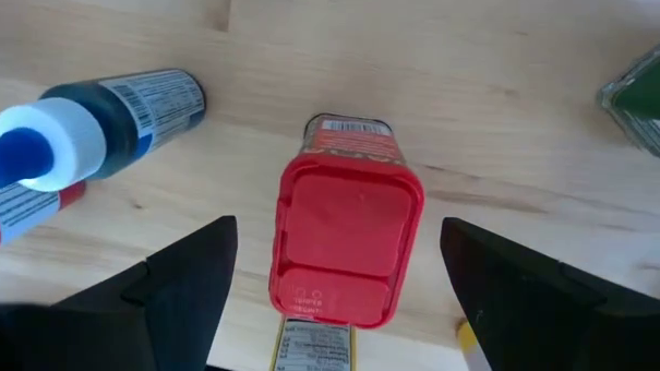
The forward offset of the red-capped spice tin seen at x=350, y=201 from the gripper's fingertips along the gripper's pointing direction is 0.8 cm.
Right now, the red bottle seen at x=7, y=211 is 16.3 cm from the gripper tips.
